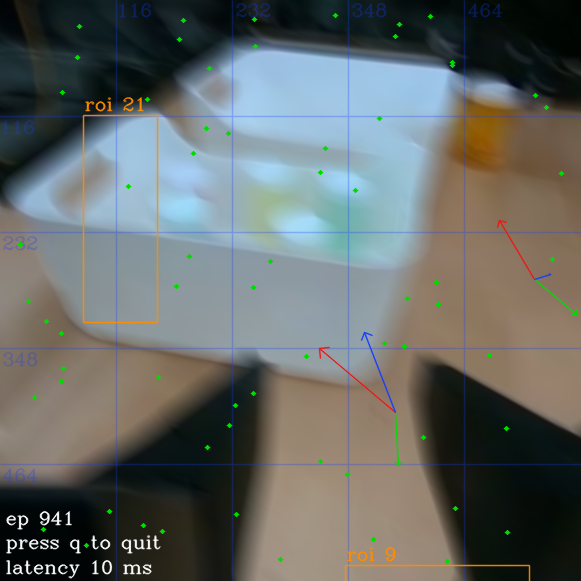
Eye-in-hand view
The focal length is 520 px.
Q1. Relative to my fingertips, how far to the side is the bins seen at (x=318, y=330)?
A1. Left 1 mm.

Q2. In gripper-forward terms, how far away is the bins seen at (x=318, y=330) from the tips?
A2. ~127 mm.

